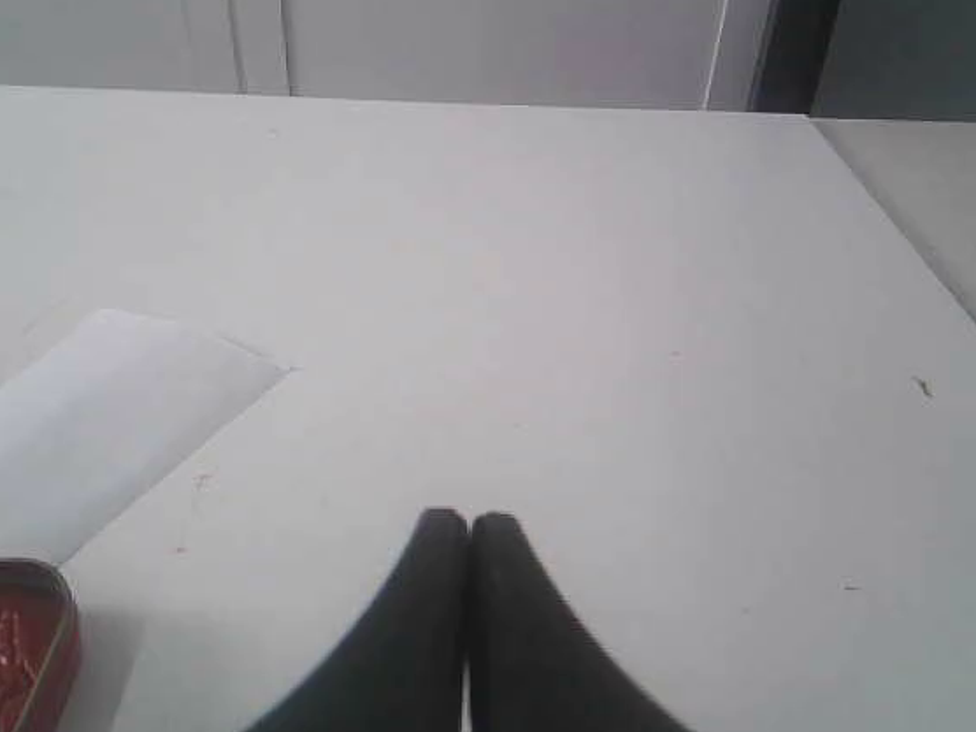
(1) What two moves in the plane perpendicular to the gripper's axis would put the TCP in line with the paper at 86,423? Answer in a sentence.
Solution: To line the gripper up with the paper at 86,423 in its own frame, it should move 0.160 m left and 0.087 m down.
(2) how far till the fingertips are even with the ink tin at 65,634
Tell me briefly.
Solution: 0.120 m more.
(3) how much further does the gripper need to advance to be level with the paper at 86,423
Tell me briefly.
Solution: 0.233 m.
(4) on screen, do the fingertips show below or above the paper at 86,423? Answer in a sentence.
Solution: The fingertips appear below the paper at 86,423 in the shot.
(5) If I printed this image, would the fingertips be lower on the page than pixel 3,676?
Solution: No.
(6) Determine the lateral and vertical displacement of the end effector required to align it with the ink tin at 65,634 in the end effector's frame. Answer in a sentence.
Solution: In the gripper frame, pointing the fingers straight at the ink tin at 65,634 calls for a shift of 0.124 m left and 0.104 m down.
